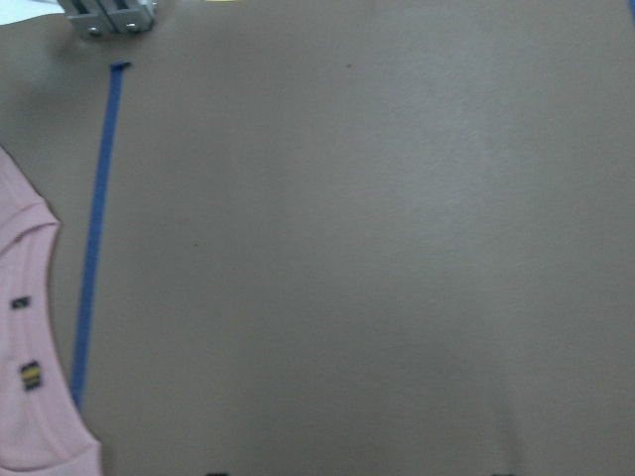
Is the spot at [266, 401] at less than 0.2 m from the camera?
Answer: No.
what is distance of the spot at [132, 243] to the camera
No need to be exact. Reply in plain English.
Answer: It's about 0.32 m away.
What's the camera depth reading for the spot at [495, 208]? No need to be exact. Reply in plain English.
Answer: Depth: 0.30 m.
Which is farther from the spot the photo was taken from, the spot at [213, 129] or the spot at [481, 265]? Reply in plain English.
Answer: The spot at [213, 129], it's more distant.
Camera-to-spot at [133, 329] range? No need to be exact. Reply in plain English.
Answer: 0.30 m or so.
